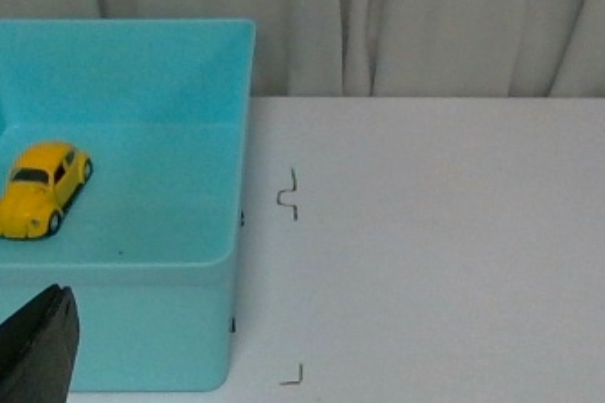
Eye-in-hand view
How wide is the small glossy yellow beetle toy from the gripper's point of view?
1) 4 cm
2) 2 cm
1)

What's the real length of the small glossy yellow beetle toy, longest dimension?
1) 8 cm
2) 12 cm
1)

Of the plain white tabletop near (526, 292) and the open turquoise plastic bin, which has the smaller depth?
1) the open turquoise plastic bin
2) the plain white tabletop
2)

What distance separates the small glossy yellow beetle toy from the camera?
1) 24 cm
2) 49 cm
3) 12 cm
2)

